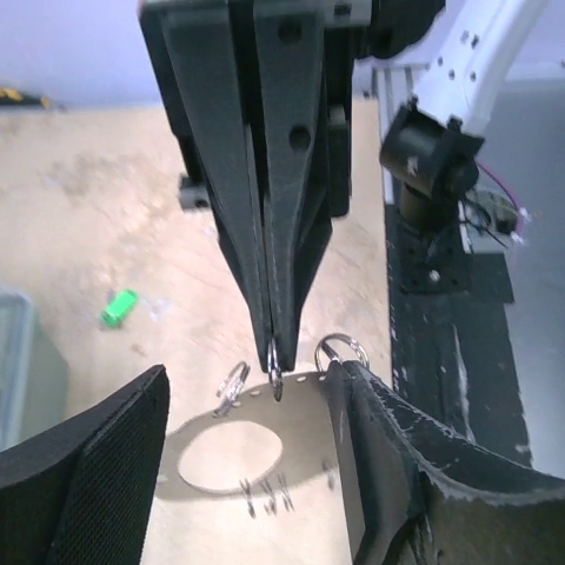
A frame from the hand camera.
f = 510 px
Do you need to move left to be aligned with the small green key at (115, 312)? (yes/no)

Yes

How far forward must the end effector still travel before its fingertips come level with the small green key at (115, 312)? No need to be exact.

26 cm

